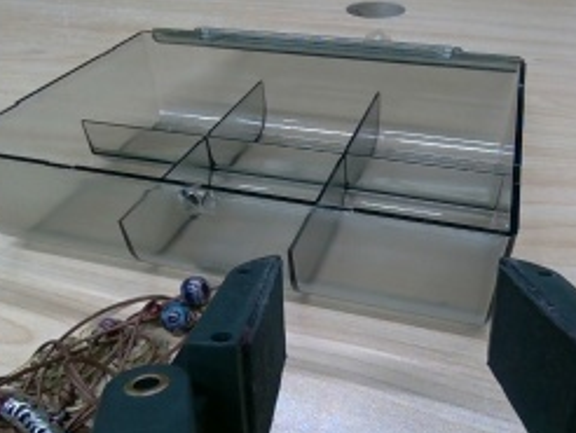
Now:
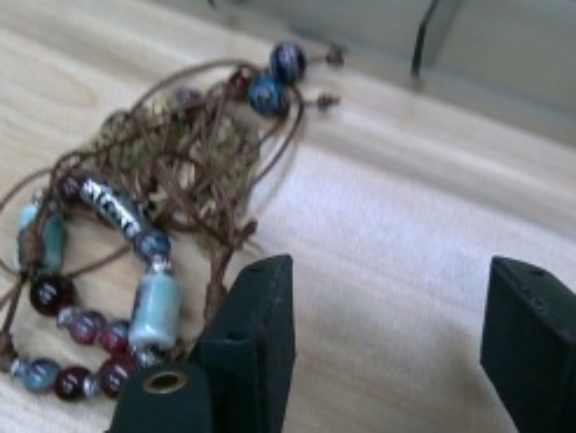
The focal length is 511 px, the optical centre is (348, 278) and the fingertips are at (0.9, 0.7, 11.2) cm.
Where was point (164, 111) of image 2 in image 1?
[88, 337]
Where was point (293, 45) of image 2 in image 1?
[199, 278]
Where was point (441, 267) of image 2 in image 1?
out of view
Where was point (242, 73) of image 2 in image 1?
[156, 302]
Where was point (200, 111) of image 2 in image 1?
[119, 335]
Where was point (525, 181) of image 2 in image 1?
[398, 359]
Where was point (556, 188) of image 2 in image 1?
[423, 361]
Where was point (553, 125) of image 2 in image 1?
[415, 313]
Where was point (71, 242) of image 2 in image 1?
out of view
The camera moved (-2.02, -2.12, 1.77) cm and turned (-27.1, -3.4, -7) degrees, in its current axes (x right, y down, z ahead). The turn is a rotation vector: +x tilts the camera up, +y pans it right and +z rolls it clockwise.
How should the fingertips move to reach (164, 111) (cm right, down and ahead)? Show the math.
Match in image 1: (88, 337)
Lens distortion: small
Corrected for the turn = (88, 337) rotated by (27.1, 3.4, 7) degrees = (118, 56)
Shift in y = 56 - 111 = -55 px
Pixels from centre = 56 - 278 = -222 px
Depth = (focal length * move down - pixels from centre * move ahead) / shift = (511 * (-2.12) - (-222) * 1.77) / (-55) = (-1083.32 - (-392.94)) / (-55) = -690.38 / (-55) = 12.6 cm
Right of the camera = (x - centre x) * depth / focal length = (164 - 348) * 12.6 / 511 = -4.5 cm
Down from the camera = (y - centre y) * depth / focal length = (111 - 278) * 12.6 / 511 = -4.1 cm
Offset = (right, down, depth) - fingertips = (-4.5, -4.1, 12.6) - (0.9, 0.7, 11.2) = (-5.4, -4.8, 1.4) cm
Between the fingers? no
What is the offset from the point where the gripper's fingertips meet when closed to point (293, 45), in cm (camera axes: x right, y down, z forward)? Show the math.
Match in image 1: (199, 278)
Lens distortion: small
Corrected for the turn = (199, 278) rotated by (27.1, 3.4, 7) degrees = (232, 0)
Shift in x = 232 - 293 = -61 px
Pixels from centre = 232 - 348 = -116 px
Depth = (focal length * move right - pixels from centre * move ahead) / shift = (511 * (-2.02) - (-116) * 1.77) / (-61) = (-1032.22 - (-205.32)) / (-61) = -826.9 / (-61) = 13.6 cm
Right of the camera = (x - centre x) * depth / focal length = (293 - 348) * 13.6 / 511 = -1.5 cm
Down from the camera = (y - centre y) * depth / focal length = (45 - 278) * 13.6 / 511 = -6.2 cm
Offset = (right, down, depth) - fingertips = (-1.5, -6.2, 13.6) - (0.9, 0.7, 11.2) = (-2.4, -6.9, 2.4) cm
Between the fingers? no
